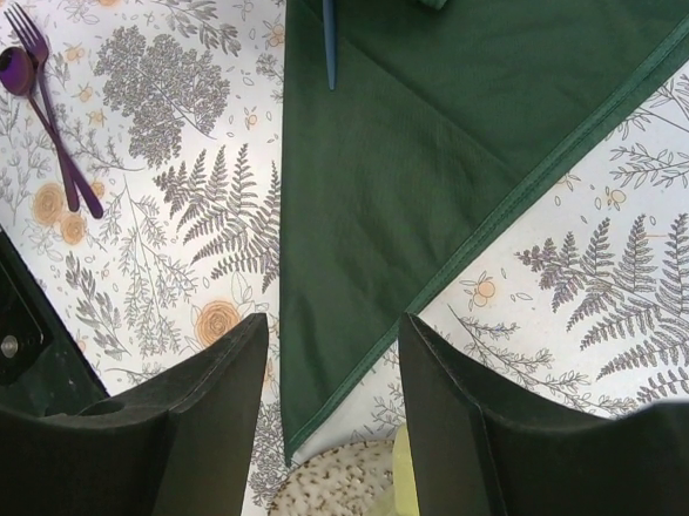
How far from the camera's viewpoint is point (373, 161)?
1.034 ft

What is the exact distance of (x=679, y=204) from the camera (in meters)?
0.257

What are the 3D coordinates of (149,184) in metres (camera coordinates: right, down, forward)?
(-0.161, -0.061, 0.378)

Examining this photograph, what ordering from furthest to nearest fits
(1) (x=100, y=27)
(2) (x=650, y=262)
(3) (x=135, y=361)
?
(1) (x=100, y=27) → (3) (x=135, y=361) → (2) (x=650, y=262)

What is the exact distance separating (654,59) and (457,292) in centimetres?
17.5

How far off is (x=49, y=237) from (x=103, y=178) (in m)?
0.077

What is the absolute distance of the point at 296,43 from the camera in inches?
13.47

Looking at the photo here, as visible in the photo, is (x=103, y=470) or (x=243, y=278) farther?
(x=243, y=278)

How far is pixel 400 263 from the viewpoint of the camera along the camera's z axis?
0.988 ft

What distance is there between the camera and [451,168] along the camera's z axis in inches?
11.70

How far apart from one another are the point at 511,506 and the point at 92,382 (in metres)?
0.402

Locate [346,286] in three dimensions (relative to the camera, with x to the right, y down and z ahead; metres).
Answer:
(0.001, 0.019, 0.311)

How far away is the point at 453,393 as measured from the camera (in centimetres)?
8.4

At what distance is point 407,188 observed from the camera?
1.002 feet

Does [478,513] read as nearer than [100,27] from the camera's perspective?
Yes

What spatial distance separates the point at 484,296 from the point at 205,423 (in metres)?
0.232

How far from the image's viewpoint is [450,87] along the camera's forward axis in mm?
303

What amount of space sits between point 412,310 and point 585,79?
0.570 ft

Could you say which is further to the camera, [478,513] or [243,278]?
[243,278]

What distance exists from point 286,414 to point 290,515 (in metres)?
0.066

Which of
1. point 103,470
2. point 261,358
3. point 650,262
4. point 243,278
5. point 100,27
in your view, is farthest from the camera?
point 100,27

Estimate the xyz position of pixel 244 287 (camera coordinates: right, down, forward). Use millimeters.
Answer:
(-74, 22, 339)

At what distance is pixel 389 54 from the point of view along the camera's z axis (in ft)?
1.047
